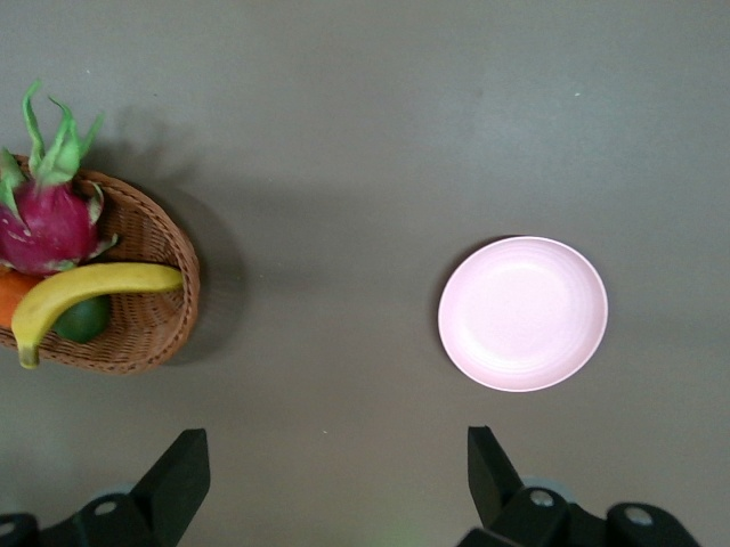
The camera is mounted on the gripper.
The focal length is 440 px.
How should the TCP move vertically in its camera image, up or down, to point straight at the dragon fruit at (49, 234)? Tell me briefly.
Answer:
Up.
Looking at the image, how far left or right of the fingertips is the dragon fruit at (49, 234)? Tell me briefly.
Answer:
Maybe 31.5 centimeters left.
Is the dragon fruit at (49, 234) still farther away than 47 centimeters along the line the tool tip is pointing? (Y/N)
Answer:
N
